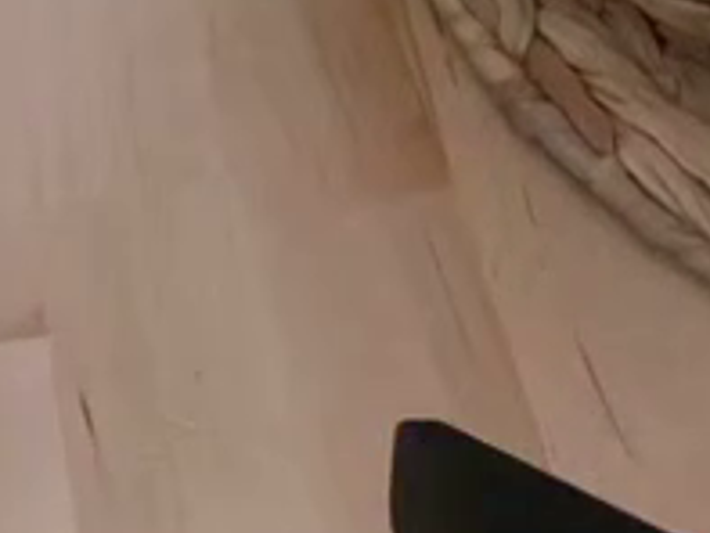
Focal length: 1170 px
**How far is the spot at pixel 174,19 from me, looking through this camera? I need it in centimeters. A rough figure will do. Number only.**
29

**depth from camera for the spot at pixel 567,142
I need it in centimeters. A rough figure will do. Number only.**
27

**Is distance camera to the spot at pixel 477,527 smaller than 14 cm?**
yes

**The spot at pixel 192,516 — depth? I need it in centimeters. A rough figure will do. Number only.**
23

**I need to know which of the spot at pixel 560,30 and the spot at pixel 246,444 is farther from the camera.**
spot at pixel 560,30

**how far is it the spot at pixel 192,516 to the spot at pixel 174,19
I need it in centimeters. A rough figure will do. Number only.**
12

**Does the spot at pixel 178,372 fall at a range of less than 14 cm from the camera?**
no

